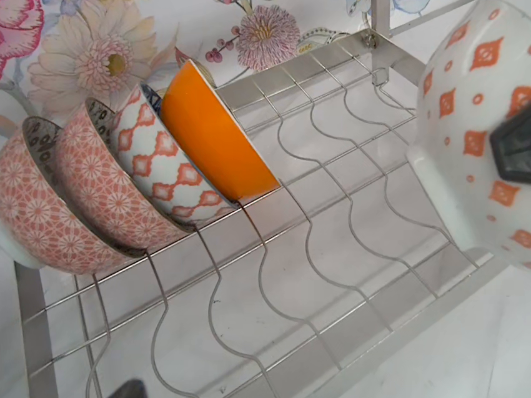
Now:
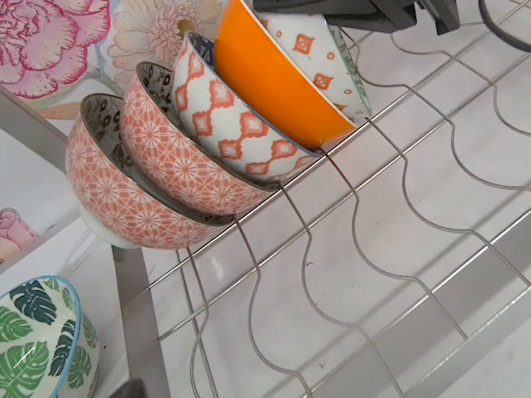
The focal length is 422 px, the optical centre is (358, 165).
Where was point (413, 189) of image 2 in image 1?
[314, 247]
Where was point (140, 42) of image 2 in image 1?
[65, 66]
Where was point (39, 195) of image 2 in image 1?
out of view
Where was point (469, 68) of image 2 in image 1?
[368, 157]
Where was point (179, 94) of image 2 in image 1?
[123, 135]
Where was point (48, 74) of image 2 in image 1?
out of view
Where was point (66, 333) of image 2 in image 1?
out of view
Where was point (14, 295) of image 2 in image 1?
out of view
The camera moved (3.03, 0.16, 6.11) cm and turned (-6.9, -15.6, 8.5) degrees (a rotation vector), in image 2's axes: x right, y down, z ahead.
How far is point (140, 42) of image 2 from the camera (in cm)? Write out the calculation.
Match in image 1: (65, 66)
Lens distortion: small, but non-square pixels can throw off triangulation
Depth ≈ 42.4 cm
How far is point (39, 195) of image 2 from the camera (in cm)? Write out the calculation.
Match in image 1: out of view, so can't triangulate
Depth ≈ 44.8 cm
